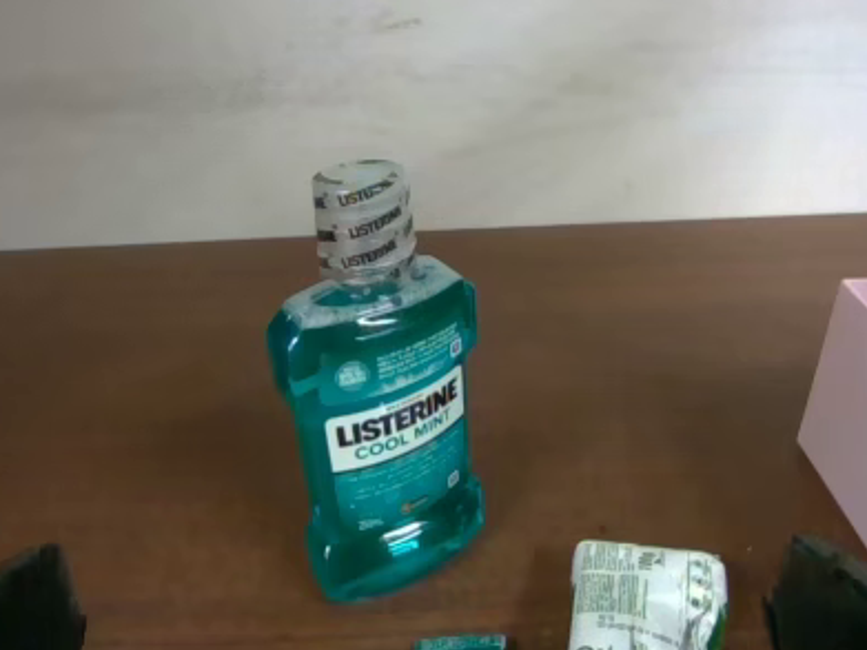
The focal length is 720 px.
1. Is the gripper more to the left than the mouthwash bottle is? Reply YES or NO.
NO
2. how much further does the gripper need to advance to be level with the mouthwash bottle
about 141 mm
